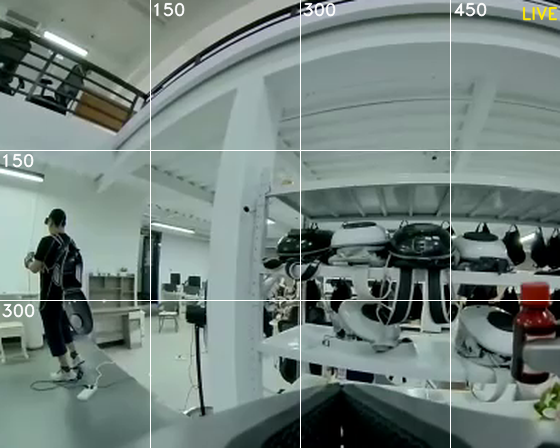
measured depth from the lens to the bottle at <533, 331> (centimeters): 9.2
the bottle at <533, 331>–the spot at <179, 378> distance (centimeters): 326.0
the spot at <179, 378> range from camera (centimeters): 231.0
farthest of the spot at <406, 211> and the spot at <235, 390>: spot at <406, 211>
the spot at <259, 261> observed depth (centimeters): 115.4
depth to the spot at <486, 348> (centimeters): 54.2
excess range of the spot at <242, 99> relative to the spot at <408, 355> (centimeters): 64.7
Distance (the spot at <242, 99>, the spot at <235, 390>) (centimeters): 172.3
